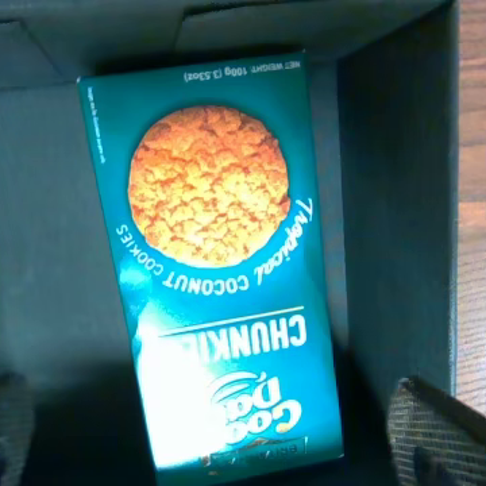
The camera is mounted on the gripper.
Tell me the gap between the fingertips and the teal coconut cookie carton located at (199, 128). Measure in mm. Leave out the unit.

90

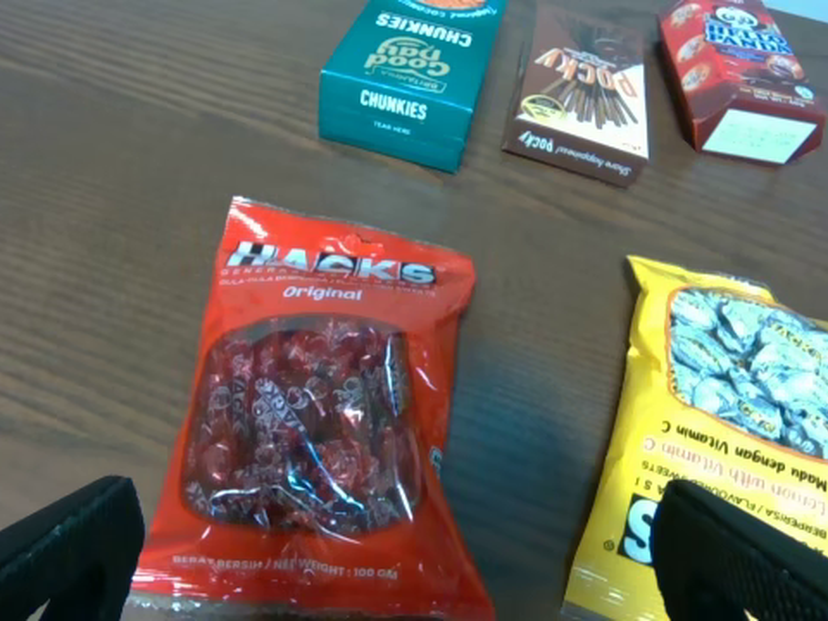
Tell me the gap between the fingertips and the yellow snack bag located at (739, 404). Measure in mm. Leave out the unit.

178

